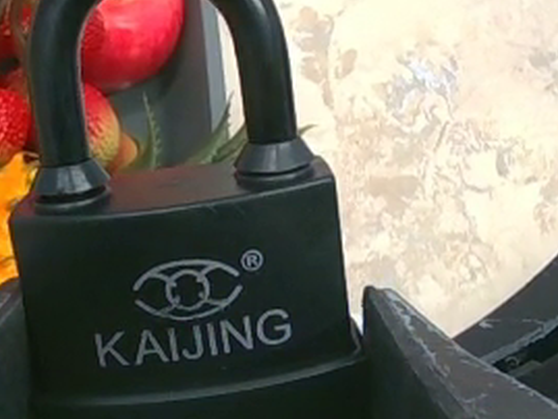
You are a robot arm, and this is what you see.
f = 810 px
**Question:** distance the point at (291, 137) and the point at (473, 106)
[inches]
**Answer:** around 16.9 inches

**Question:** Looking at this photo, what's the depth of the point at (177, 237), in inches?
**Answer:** around 4.9 inches

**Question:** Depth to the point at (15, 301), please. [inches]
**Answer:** around 5.2 inches

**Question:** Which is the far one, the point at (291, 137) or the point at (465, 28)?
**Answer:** the point at (465, 28)

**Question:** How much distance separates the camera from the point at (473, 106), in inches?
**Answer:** around 21.1 inches

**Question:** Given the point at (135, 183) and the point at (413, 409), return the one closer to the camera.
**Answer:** the point at (413, 409)

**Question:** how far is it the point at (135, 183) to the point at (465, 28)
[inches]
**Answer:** around 18.7 inches

